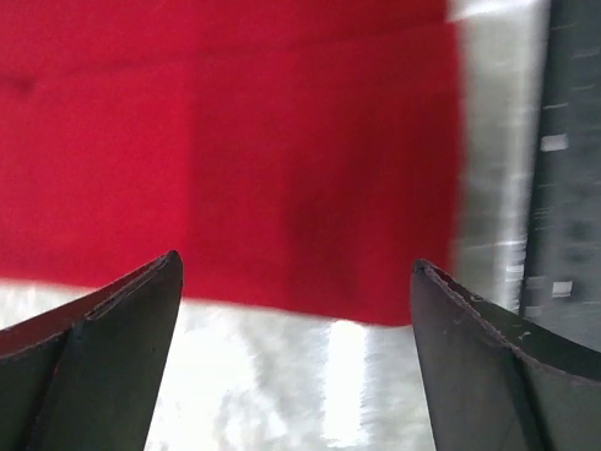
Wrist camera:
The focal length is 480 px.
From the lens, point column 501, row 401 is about 7.7 cm away.
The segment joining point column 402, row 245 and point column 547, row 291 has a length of 5.6 cm.
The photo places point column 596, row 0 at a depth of 16.3 cm.
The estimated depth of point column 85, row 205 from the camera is 24.2 cm.
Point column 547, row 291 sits 17.7 cm from the camera.
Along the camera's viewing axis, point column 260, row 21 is 20.2 cm out.
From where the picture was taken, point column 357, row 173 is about 19.5 cm away.
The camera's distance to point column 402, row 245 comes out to 19.3 cm.
